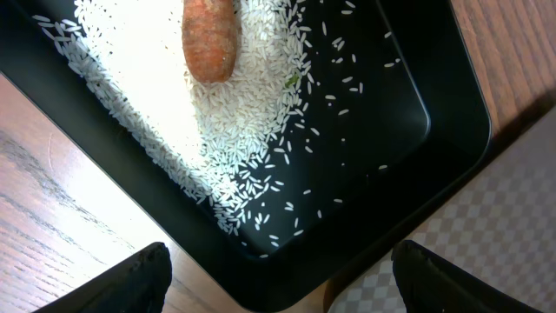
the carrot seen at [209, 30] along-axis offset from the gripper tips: 7.2 cm
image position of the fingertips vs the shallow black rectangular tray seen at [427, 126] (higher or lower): lower
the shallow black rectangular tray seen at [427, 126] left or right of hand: right
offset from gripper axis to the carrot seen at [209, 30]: 3.2 cm to the left; 6.7 cm up
